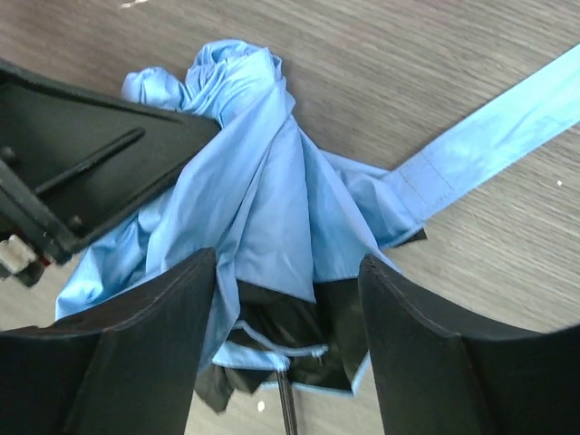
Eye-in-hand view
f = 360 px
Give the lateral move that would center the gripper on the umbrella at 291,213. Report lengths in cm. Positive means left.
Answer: -0.3
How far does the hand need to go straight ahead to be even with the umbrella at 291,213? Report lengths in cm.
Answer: 1.9
